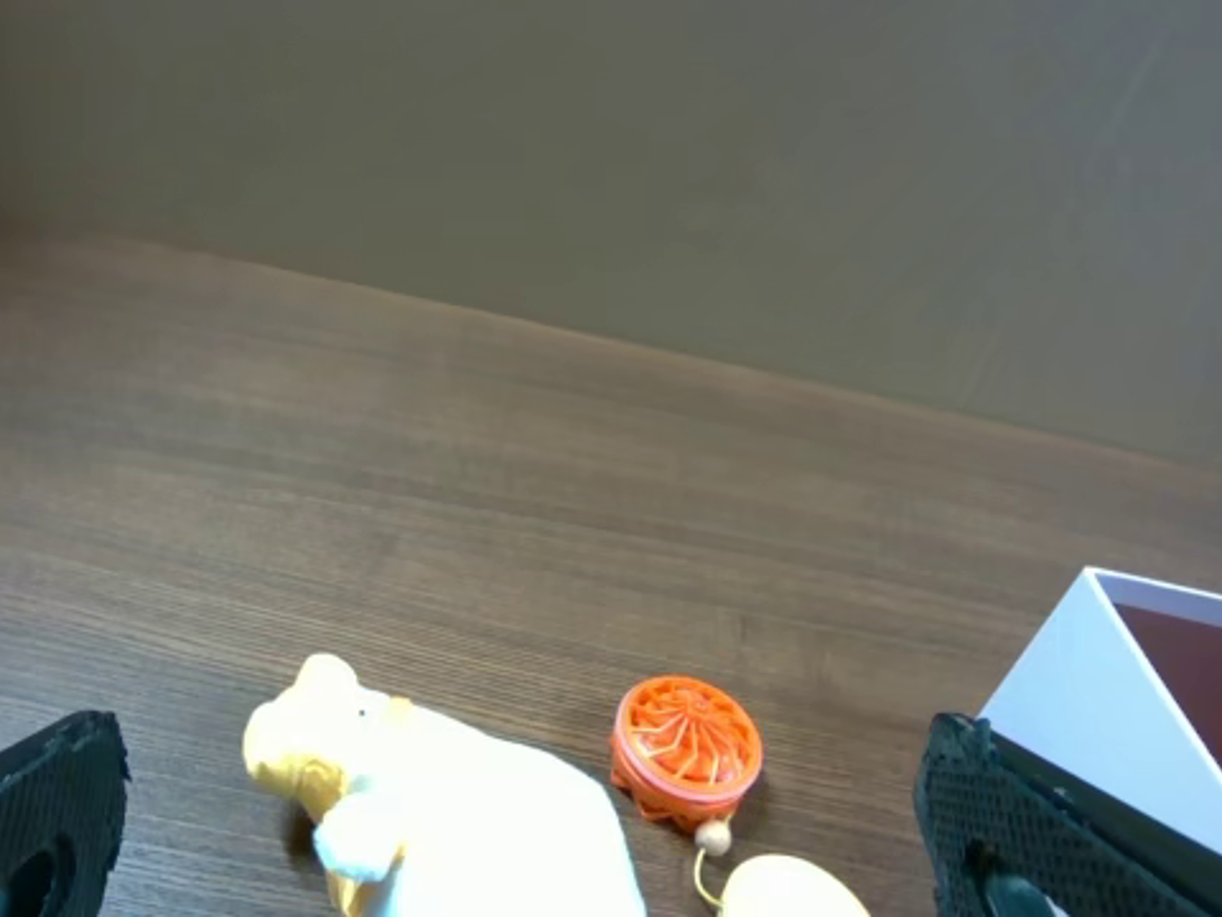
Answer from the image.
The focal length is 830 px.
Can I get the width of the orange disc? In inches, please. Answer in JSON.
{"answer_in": 2.0}
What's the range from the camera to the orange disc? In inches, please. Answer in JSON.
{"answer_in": 11.3}
